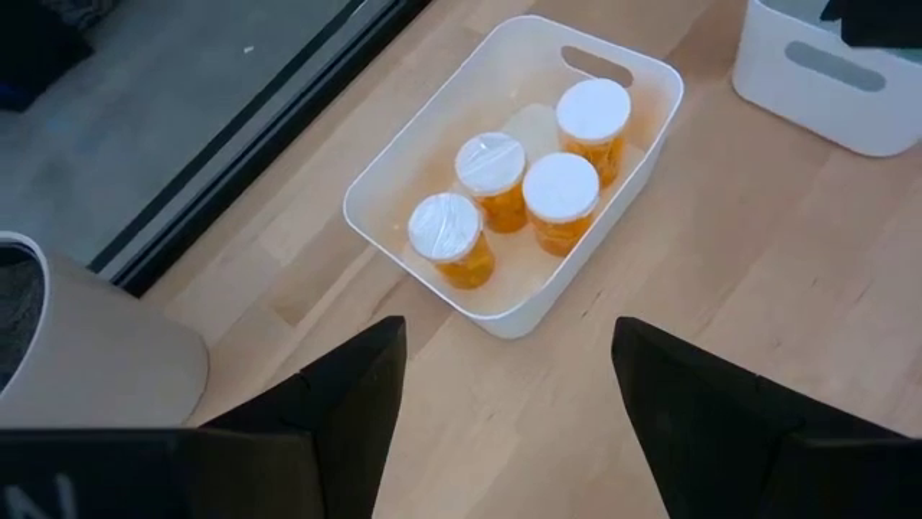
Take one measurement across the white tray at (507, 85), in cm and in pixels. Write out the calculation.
True size ~ 21.0 cm
Edges: (423, 281), (609, 43)
Apparent size = sqrt((609 - 423)**2 + (281 - 43)**2) = 302 px
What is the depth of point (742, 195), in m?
0.329
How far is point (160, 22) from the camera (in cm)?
217.2
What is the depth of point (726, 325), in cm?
29.8
